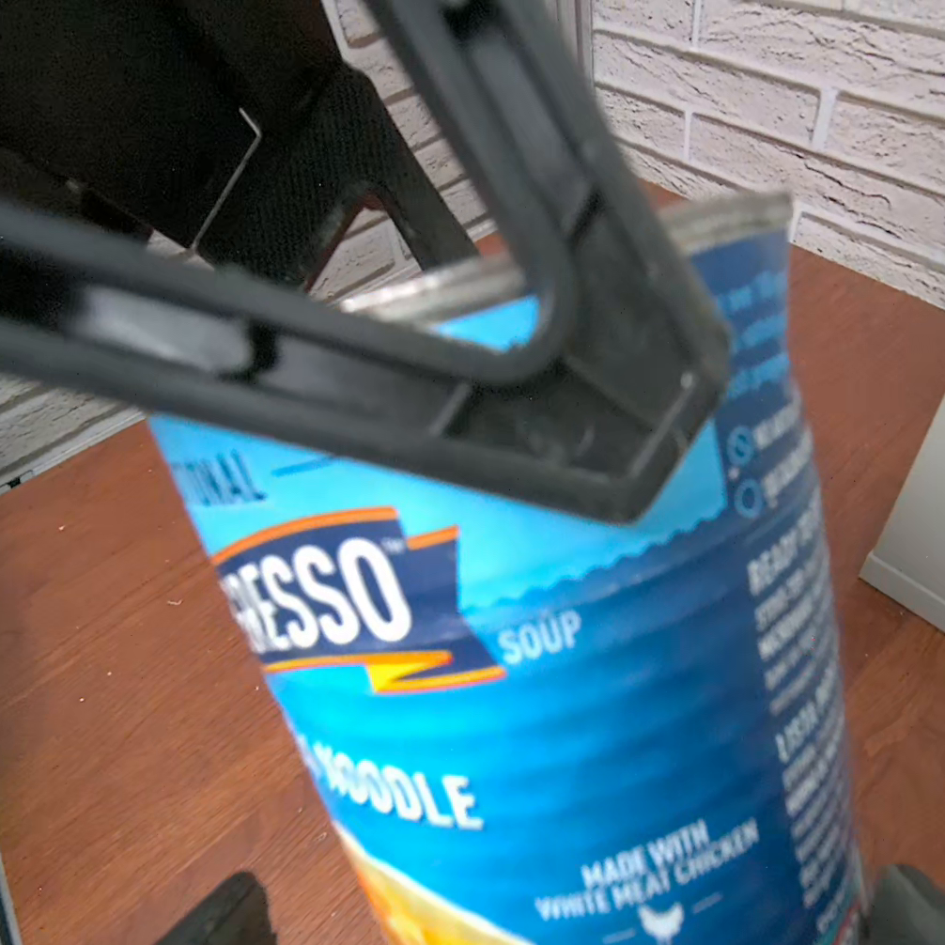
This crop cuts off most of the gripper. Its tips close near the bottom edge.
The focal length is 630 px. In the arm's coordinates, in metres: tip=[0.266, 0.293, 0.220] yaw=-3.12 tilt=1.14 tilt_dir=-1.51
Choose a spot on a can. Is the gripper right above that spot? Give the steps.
Can: pixel (582, 735)
Going straight down, the gripper lands at: (560, 903)
Gap right in the image ≈ 0.007 m
Gap up in the image ≈ 0.005 m
Image right, in the arm's axes = (cos(yaw), sin(yaw)) = (cos(-3.12), sin(-3.12)) = (-1.000, -0.022)
Image up, in the arm's axes = (-sin(yaw), cos(yaw)) = (0.022, -1.000)
Move = gap right × image right + gap up × image up = 0.007 × (-1.000, -0.022) + 0.005 × (0.022, -1.000) = (-0.007, -0.005) m
Target = tip + move = (0.266, 0.293) + (-0.007, -0.005) = (0.259, 0.288) m
Distance to move = √((-0.007)² + (-0.005)²) = 0.009 m
Lined up (within 0.02 m)? 0.009 < 0.02, so yes
